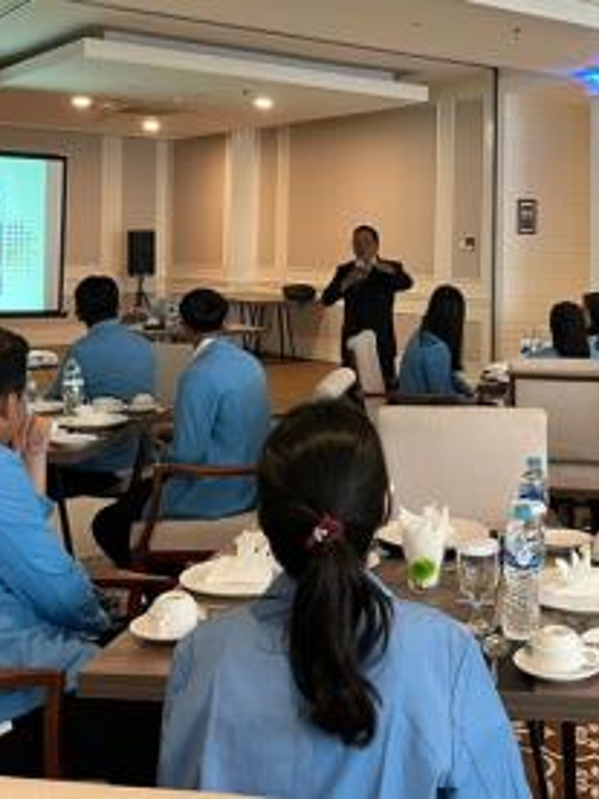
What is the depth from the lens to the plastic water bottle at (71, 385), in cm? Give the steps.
Opposite edges: (71, 357), (73, 411)
True size parallel to the image plane ≈ 23.4 cm
Apparent size = √((73 − 71)² + (411 − 357)²) = 54 px
Focal length ≈ 1160 px
Depth = focal length × true size ÷ apparent size = 1160 × 23.4 ÷ 54 = 502.7 cm
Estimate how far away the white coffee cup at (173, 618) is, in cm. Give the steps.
Opposite edges: (153, 634), (195, 599)
True size parallel to the image plane ≈ 10.0 cm
Apparent size = √((195 − 153)² + (634 − 599)²) = 55 px
Depth = focal length × true size ÷ apparent size = 1160 × 10.0 ÷ 55 = 210.9 cm
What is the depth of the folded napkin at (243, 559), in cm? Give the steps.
Opposite edges: (212, 570), (279, 570)
True size parallel to the image plane ≈ 14.1 cm
Apparent size = 279 − 212 = 67 px
Depth = focal length × true size ÷ apparent size = 1160 × 14.1 ÷ 67 = 244.1 cm
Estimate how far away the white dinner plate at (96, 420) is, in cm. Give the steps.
Opposite edges: (57, 417), (125, 422)
True size parallel to the image plane ≈ 26.9 cm
Apparent size = √((125 − 57)² + (422 − 417)²) = 68 px
Depth = focal length × true size ÷ apparent size = 1160 × 26.9 ÷ 68 = 458.9 cm
